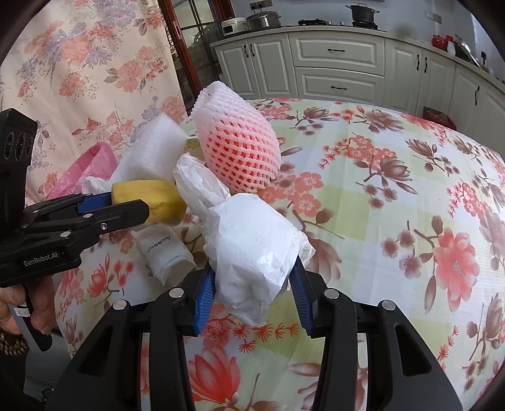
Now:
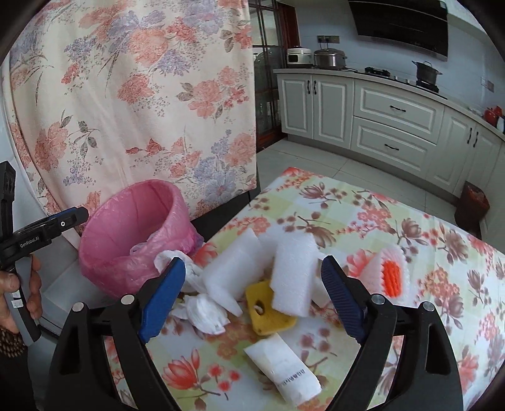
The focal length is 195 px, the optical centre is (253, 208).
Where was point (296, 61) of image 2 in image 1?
[231, 31]
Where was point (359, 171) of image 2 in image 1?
hidden
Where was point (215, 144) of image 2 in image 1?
[144, 111]
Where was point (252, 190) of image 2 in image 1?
hidden
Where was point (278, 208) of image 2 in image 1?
hidden
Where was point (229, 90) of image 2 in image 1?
[149, 64]
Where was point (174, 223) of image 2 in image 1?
[97, 161]
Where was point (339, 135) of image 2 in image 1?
[285, 89]
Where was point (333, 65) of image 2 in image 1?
[266, 25]
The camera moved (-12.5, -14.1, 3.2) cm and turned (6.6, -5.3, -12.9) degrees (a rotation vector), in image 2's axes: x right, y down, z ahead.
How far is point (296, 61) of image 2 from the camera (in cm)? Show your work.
Same point in image 1: (231, 31)
Lens distortion: too large to triangulate
Depth: about 145.6 cm
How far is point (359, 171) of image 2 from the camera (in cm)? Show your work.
Same point in image 1: hidden, so can't triangulate
Depth: about 145.9 cm
